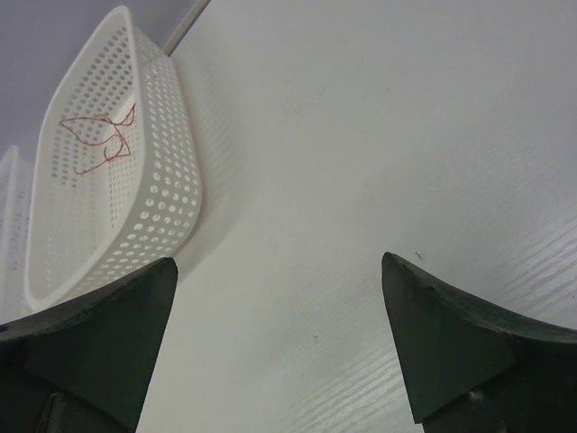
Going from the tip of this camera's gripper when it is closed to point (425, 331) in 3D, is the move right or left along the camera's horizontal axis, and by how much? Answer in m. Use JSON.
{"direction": "right", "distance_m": 0.044}

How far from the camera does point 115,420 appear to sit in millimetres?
97

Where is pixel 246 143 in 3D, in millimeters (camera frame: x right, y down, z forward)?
(-43, -74, 352)

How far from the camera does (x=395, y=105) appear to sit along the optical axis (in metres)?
0.260

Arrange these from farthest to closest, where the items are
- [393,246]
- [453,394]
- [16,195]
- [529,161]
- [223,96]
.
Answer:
[16,195] → [223,96] → [393,246] → [529,161] → [453,394]

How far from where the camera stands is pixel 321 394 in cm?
23.5

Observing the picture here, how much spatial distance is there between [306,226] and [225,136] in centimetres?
15.7

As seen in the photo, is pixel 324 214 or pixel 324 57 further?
pixel 324 57

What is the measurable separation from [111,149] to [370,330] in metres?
0.487

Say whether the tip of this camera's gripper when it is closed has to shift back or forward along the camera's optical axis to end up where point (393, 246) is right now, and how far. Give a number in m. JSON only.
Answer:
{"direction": "forward", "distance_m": 0.083}

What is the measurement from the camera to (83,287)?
1.034 feet

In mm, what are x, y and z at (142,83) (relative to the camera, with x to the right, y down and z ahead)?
(-147, -135, 352)

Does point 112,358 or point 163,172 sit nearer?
point 112,358

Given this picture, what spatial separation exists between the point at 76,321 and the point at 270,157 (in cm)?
25.8

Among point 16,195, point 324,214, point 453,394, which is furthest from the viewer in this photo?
point 16,195

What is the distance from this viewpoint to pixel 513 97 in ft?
0.691

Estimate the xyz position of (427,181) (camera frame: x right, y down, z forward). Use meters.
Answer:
(0.089, -0.024, 0.229)

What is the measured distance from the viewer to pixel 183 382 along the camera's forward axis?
31.7 centimetres

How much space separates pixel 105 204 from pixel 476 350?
0.530 m

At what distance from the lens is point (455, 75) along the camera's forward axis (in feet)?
0.777

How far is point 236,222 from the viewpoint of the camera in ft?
1.086

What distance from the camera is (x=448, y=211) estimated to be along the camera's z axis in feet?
0.710

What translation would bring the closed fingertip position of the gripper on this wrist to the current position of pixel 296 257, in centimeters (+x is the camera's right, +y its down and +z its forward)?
(1.0, 1.1, 12.9)

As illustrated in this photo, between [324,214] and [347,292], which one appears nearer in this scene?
[347,292]

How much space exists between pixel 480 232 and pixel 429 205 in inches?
1.37

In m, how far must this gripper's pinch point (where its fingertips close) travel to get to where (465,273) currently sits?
0.118

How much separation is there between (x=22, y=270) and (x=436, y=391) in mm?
487
